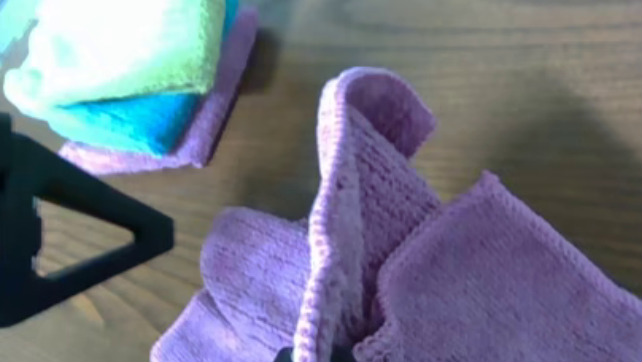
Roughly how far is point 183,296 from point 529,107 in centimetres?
21.5

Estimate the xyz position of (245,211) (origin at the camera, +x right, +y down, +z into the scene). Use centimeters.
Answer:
(-3.8, 1.6, 26.0)

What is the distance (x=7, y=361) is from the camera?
0.360 m

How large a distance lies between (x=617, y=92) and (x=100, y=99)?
0.301 m

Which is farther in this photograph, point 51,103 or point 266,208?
point 51,103

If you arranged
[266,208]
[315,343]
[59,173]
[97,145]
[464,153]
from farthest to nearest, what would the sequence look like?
[97,145] → [266,208] → [464,153] → [59,173] → [315,343]

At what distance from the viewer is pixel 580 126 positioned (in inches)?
9.03

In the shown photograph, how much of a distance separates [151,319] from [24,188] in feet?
0.522

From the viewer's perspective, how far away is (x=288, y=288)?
23.4 centimetres

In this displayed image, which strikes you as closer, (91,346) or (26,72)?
(91,346)

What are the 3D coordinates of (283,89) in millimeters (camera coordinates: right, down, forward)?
(-25, -61, 349)

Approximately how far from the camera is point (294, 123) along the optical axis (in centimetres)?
32.7

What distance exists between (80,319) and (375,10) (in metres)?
0.285

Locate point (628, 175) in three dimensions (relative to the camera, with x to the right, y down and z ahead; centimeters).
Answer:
(12.3, -0.2, 20.8)

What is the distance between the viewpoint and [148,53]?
33.1 cm

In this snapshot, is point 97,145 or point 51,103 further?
point 97,145

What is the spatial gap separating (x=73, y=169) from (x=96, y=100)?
0.179m

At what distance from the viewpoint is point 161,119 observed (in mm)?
337

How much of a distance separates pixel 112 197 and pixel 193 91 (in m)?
0.150

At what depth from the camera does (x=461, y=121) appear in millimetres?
262

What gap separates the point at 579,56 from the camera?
247 mm

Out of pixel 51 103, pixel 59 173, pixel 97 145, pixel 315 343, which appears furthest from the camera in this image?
pixel 97 145

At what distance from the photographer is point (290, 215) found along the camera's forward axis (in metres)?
0.290
